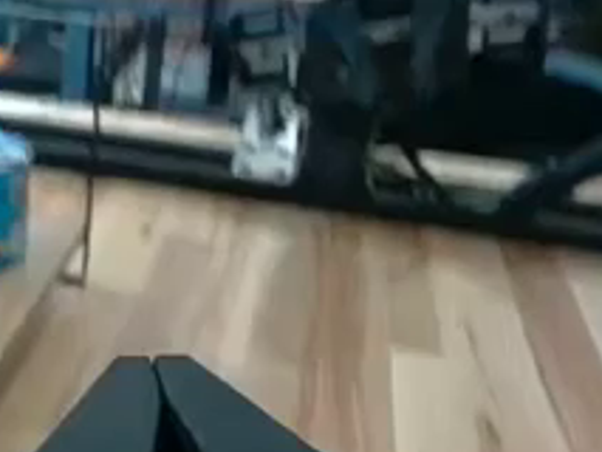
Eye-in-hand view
Are the camera and the spot at pixel x=439, y=247 separated by more than 0.3 m? -> yes
From where this photo was taken, how far away is the spot at pixel x=21, y=357 in m? -> 0.52 m
Compare the spot at pixel x=108, y=1 with the spot at pixel x=179, y=233: which one is closer to the camera? -> the spot at pixel x=179, y=233
Need depth of the spot at pixel x=490, y=241 from the camera. Measure in m. -> 0.78 m
